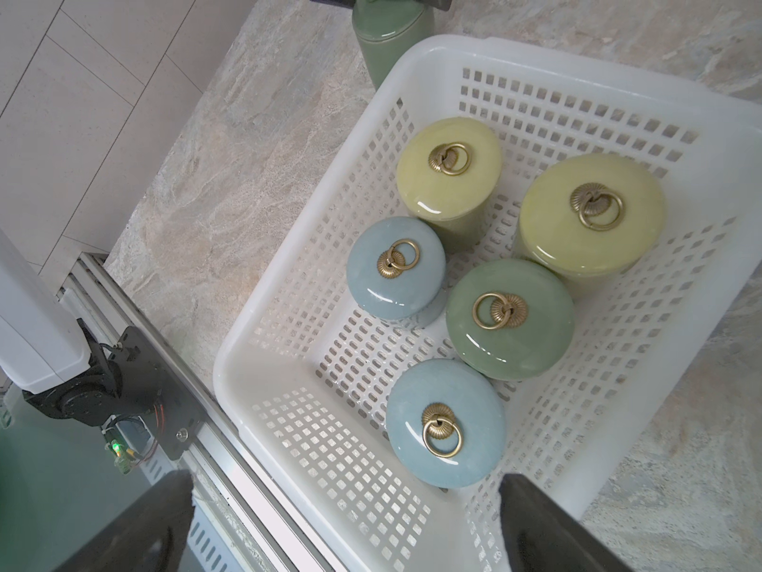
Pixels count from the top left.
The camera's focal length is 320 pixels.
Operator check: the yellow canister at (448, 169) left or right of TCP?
Right, I think.
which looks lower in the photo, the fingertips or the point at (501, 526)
In the photo, the point at (501, 526) appears lower than the fingertips.
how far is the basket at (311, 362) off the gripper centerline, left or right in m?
0.042 m left, more or less.
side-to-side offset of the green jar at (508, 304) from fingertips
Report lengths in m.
Should be 0.107 m right.
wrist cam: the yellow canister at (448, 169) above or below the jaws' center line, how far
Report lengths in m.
Approximately 0.061 m up.
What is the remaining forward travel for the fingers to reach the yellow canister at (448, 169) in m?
It's 0.200 m.
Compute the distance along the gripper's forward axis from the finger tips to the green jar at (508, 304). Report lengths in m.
0.126 m forward.
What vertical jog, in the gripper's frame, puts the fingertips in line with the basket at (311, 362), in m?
Move the gripper 0.140 m down.
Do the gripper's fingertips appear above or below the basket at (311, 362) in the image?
In the image, the gripper's fingertips are below the basket at (311, 362).
